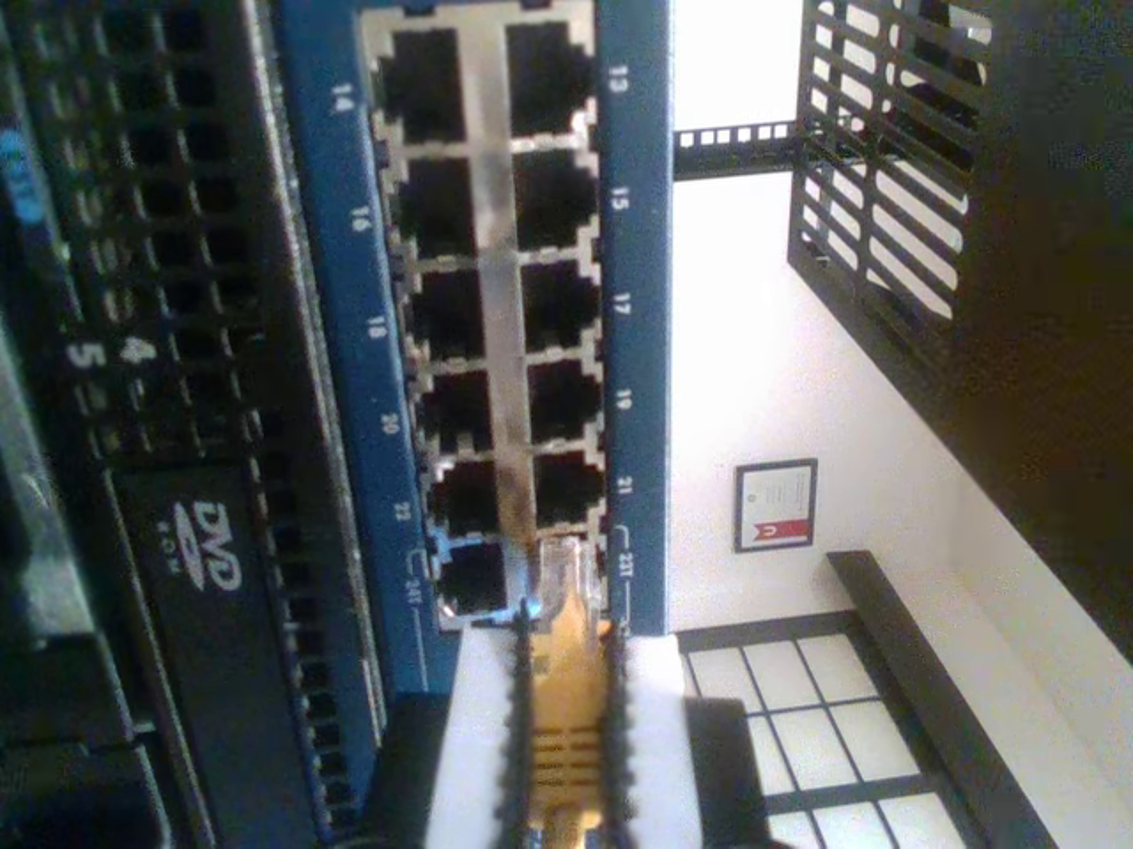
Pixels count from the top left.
[request] Not the length, the width: how wide is the port near (563, 397)? Answer in a sentence.
[reply] To fit around the port near (563, 397), the fingers should spread 1.0 cm.
[request] What distance separates the port near (563, 397) from the camera? Answer in a sentence.
[reply] The port near (563, 397) appears at a camera distance of 15.0 cm.
